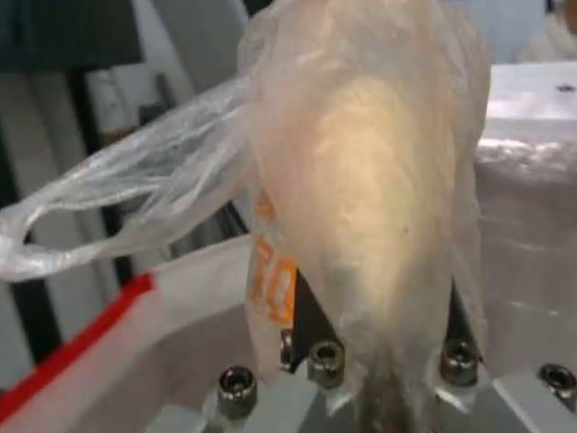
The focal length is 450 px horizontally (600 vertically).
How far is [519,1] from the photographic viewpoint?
8.917 feet

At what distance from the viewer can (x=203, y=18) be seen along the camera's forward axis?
1.50 m

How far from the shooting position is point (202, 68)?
1650mm

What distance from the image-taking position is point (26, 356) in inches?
33.21

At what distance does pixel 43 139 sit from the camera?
0.89 m

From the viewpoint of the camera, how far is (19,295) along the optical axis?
0.76m

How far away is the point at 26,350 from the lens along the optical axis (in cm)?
84.6

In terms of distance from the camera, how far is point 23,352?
0.84 meters
